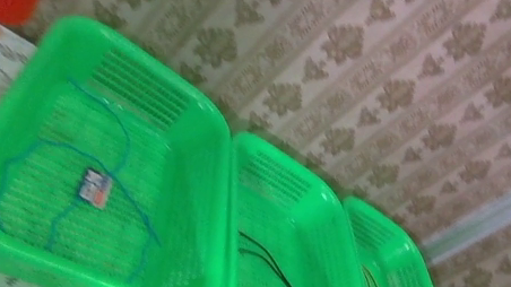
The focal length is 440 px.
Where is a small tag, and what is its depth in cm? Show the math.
Location: (95, 187)
Edges: (82, 183), (109, 194)
Size in the image = √((109 − 82)² + (194 − 183)²) = 29 px
Actual size ≈ 3.4 cm
Distance from the camera = focal length × actual size / size in the image = 440 × 3.4 / 29 = 51.6 cm
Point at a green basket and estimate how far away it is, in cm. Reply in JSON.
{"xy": [93, 104], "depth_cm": 62.3}
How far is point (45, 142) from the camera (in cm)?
53.1
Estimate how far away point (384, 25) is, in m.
0.66
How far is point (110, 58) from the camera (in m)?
0.61
